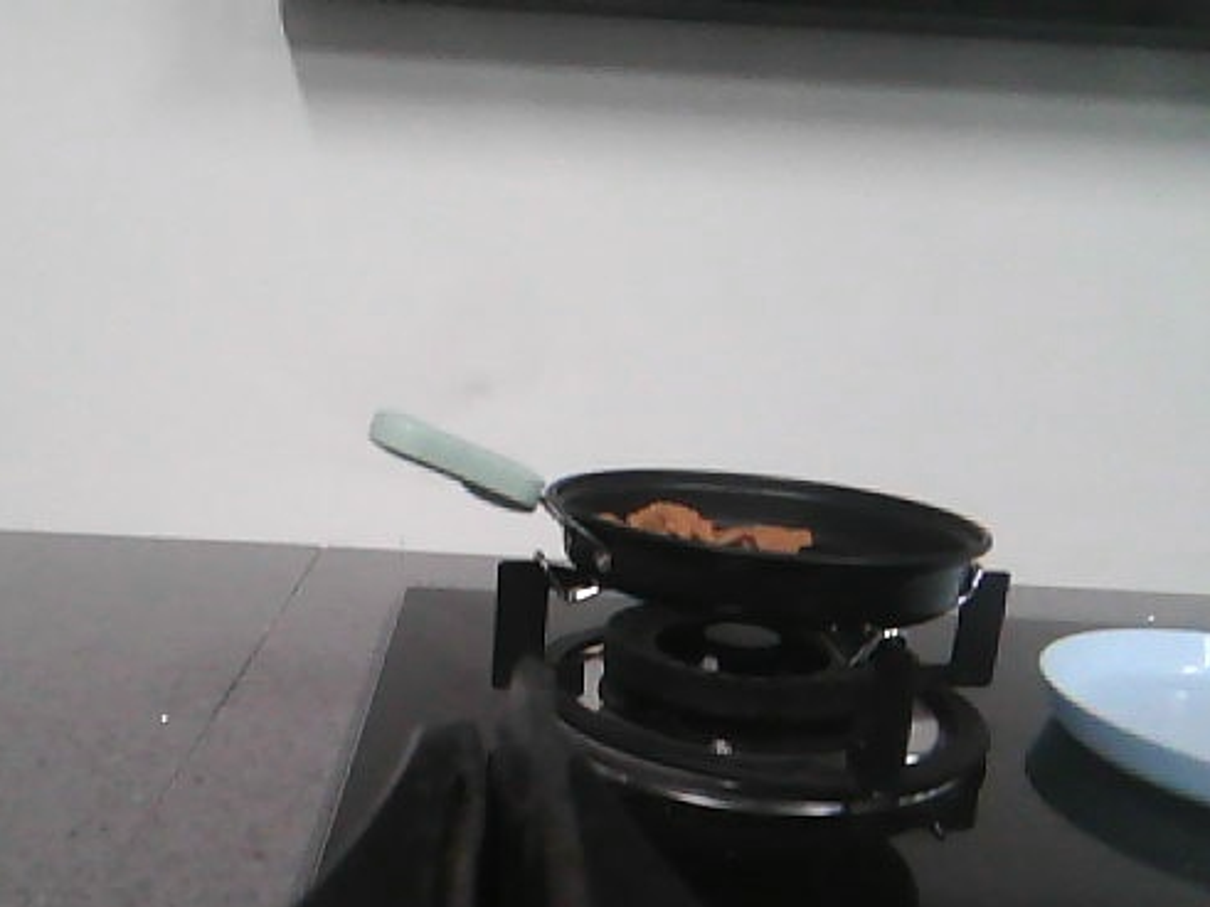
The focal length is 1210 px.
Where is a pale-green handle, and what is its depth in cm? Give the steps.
Pixel: (491, 474)
Endpoints: (372, 419), (540, 497)
Span in pixels = √((540 − 372)² + (497 − 419)²) = 185 px
Real span ≈ 6.1 cm
Distance = focal length × real span / span in pixels = 1210 × 6.1 / 185 = 39.9 cm
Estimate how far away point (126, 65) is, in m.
0.682
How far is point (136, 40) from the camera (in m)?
0.678
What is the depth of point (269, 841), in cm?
37.7
